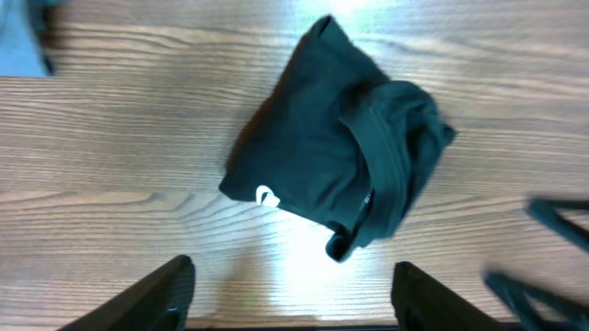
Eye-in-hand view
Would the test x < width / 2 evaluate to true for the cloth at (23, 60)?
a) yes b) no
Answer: a)
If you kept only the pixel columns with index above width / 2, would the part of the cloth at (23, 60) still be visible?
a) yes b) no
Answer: b)
